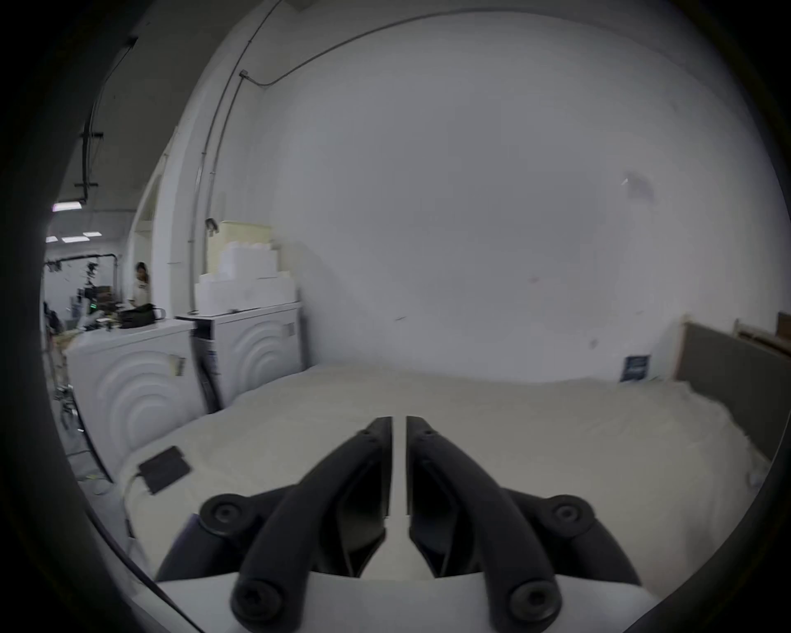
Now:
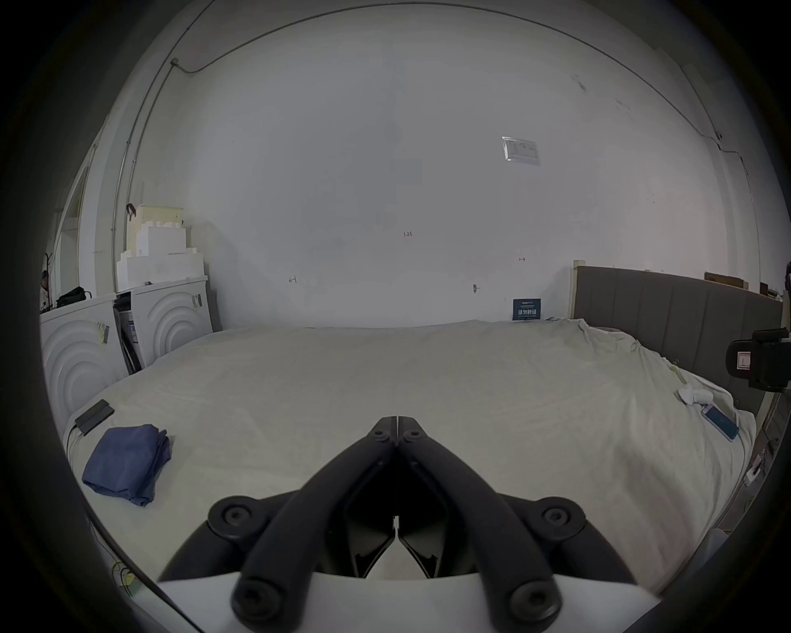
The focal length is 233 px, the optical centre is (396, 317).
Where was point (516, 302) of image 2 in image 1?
[627, 359]
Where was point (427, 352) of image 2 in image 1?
[559, 429]
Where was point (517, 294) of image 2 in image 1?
[631, 351]
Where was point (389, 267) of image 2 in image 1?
[510, 317]
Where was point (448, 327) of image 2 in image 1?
[566, 389]
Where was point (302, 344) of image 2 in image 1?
[419, 403]
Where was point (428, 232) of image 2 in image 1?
[553, 280]
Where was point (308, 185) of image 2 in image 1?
[420, 216]
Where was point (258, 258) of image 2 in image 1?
[360, 291]
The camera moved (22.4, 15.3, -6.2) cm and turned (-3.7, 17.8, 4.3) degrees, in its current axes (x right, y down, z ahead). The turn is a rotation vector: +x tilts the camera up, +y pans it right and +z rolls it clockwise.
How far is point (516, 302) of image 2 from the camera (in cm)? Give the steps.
In image 1: (627, 359)
Lens distortion: too large to triangulate
Estimated depth: about 114.6 cm
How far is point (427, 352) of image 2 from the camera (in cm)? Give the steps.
In image 1: (559, 429)
Lens distortion: too large to triangulate
Estimated depth: about 75.9 cm
